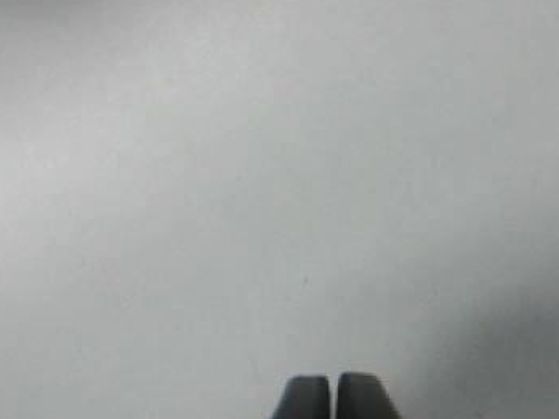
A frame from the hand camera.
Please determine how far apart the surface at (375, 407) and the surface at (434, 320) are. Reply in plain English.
Estimated: 12.1 centimetres.

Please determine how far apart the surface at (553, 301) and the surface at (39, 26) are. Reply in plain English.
Estimated: 16.2 centimetres.

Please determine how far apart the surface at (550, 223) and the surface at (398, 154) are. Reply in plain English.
Estimated: 4.6 centimetres.

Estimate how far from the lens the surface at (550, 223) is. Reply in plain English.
That's 21.9 centimetres.

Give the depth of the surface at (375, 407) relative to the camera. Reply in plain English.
Depth: 10.5 centimetres.

